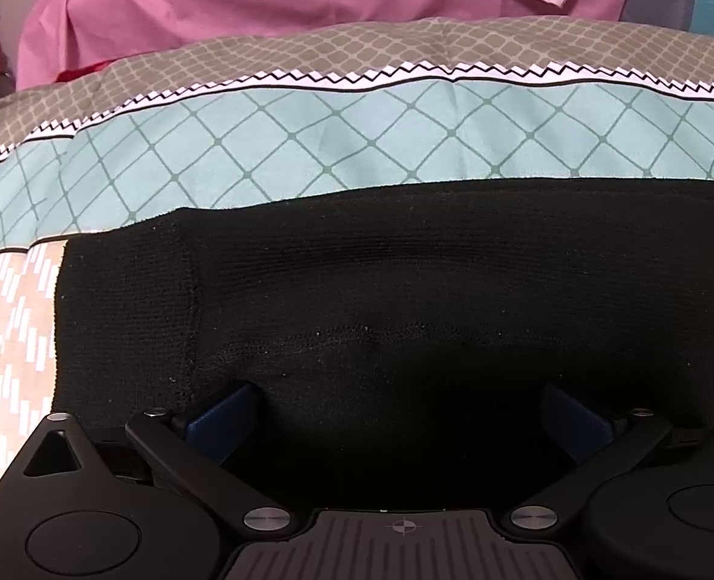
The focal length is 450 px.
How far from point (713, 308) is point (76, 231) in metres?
0.281

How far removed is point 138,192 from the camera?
0.628 ft

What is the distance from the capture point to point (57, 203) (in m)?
0.200

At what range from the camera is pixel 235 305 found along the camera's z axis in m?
0.159

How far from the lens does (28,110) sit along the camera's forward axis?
25.7 cm

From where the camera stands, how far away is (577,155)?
17.3 cm

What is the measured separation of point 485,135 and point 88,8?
2.459 ft

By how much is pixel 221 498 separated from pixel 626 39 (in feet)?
0.950

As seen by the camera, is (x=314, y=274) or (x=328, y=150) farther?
(x=328, y=150)

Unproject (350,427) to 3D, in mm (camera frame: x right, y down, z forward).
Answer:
(-2, 42, 135)

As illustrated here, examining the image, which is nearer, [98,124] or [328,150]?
[328,150]

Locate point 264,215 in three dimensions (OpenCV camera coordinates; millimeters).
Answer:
(-37, -29, 173)

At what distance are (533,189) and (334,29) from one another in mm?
162

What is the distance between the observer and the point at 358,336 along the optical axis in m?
0.145

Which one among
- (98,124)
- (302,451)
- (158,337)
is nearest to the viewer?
(302,451)

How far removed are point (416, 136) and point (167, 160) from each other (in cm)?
11.9

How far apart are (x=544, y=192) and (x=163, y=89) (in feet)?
0.703

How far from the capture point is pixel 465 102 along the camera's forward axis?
191mm

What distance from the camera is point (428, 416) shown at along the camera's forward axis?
0.439 feet

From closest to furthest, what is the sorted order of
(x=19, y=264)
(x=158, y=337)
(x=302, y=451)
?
1. (x=302, y=451)
2. (x=158, y=337)
3. (x=19, y=264)

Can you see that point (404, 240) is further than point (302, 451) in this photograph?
Yes

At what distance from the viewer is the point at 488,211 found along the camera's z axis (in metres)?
0.160

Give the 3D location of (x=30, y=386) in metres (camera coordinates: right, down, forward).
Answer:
(-0.149, 0.045, 0.161)
